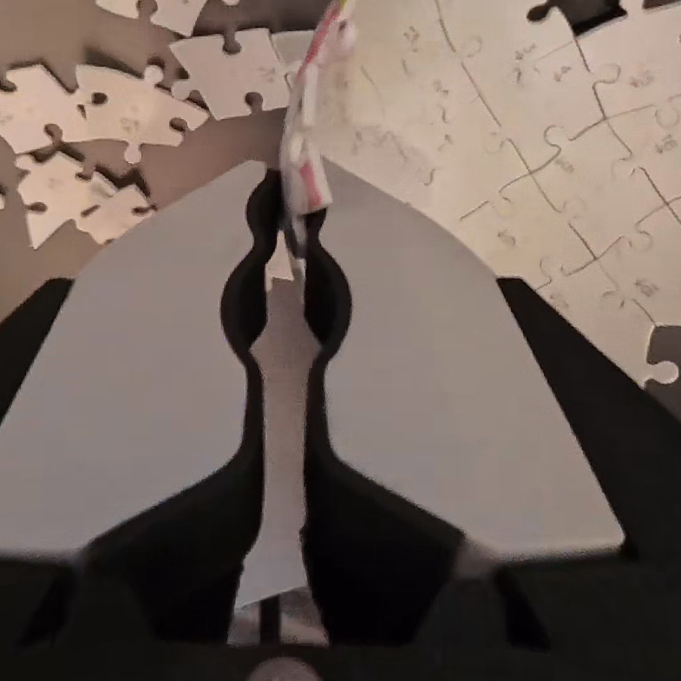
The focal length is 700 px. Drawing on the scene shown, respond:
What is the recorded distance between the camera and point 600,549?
0.07 m

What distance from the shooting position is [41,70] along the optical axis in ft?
0.60

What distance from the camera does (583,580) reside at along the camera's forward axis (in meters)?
0.07

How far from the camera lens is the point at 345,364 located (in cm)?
8.3

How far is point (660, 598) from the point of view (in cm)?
6.6

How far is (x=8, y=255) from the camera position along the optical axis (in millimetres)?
244

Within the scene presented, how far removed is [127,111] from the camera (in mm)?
197

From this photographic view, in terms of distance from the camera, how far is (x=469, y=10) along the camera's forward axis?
167mm

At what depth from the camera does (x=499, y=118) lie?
188 mm
